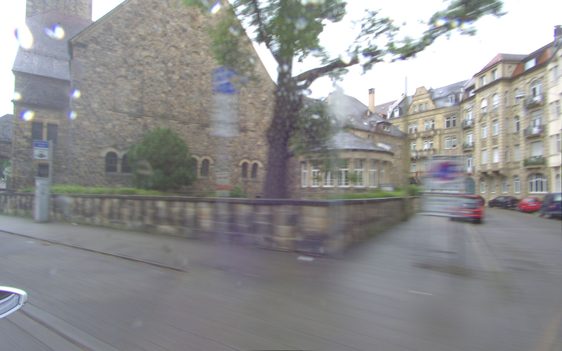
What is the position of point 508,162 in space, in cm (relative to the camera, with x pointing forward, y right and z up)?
(3856, 3055, 242)

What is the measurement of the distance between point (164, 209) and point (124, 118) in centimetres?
1553

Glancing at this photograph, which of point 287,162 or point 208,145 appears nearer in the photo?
point 287,162

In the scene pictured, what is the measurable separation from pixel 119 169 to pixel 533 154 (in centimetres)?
4536

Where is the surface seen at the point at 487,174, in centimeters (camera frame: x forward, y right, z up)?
(4251, 3044, 95)

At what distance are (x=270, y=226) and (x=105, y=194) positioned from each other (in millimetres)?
8046

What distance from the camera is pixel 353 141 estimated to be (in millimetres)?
27952

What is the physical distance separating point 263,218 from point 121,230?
5372mm

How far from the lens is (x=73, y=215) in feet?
36.8

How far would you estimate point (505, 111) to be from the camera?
127ft

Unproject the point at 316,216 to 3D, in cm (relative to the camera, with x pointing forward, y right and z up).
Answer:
(592, 72, -72)

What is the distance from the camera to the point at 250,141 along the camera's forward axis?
26.6 metres

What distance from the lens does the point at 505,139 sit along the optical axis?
3848 centimetres

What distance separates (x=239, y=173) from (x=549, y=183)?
35.3 meters

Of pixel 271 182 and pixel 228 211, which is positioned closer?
pixel 228 211

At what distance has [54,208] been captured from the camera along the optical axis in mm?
12112

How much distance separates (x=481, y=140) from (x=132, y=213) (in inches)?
1897

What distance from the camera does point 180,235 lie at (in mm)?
8020

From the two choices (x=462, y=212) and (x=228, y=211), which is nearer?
(x=462, y=212)

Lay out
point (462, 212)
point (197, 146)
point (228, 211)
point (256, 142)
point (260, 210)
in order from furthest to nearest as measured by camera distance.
point (256, 142) → point (197, 146) → point (228, 211) → point (260, 210) → point (462, 212)

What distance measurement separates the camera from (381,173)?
27473 millimetres

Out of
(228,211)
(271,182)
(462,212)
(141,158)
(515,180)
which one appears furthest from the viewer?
(515,180)

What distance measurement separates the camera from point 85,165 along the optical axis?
19390 mm
